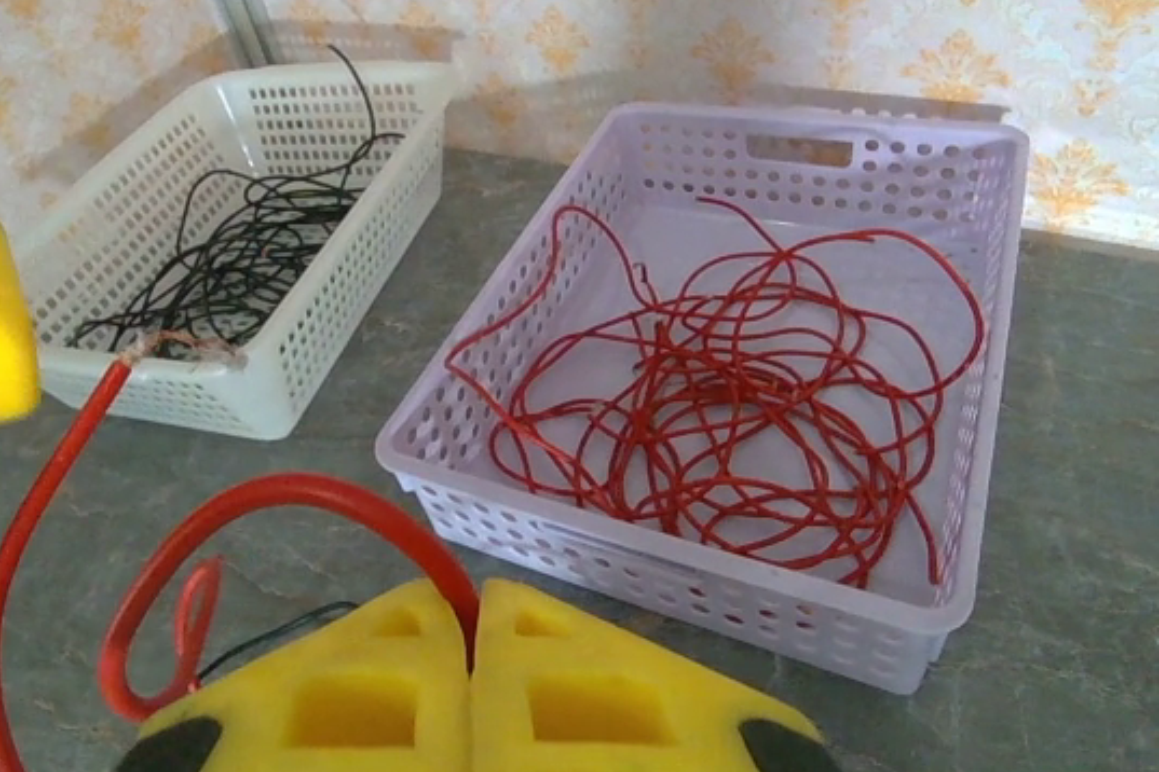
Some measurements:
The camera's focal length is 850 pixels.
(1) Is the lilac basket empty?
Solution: No, it holds red wires.
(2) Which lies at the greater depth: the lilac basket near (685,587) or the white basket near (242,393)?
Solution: The white basket is more distant.
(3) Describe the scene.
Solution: Two perforated plastic baskets sit on a dark grey-green surface, a pale lilac one holding tangled red wires and a whitish one holding black wires. Yellow gripper fingers are in the foreground with a thicker red wire between them. Behind the baskets is a wall with an orange floral pattern.
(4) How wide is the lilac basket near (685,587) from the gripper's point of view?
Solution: 0.258 m, roughly.
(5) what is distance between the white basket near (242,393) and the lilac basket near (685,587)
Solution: roughly 0.260 m
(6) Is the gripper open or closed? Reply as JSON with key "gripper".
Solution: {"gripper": "closed"}
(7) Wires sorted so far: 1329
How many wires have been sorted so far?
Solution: So far, 1329 wires have been sorted.
